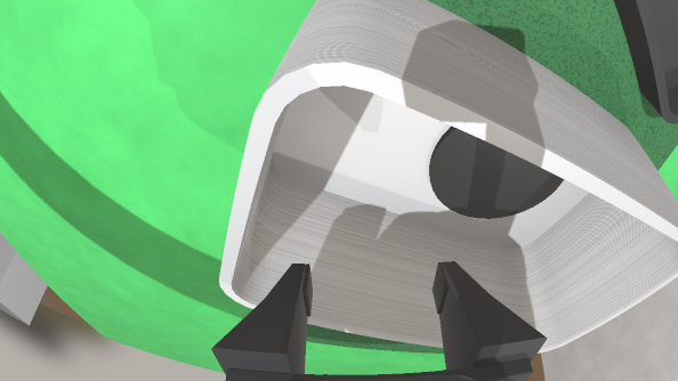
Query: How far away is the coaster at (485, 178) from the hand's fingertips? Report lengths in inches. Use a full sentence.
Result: The coaster at (485, 178) lies roughly 3.6 in from the fingertips.
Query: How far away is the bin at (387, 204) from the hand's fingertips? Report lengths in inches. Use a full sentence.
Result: The bin at (387, 204) lies roughly 3.1 in from the fingertips.
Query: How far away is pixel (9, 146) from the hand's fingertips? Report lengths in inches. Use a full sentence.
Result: Pixel (9, 146) lies roughly 13.1 in from the fingertips.
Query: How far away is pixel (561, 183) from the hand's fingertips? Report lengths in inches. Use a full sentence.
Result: Pixel (561, 183) lies roughly 5.2 in from the fingertips.
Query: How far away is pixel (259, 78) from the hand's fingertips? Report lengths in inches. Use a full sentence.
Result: Pixel (259, 78) lies roughly 4.3 in from the fingertips.
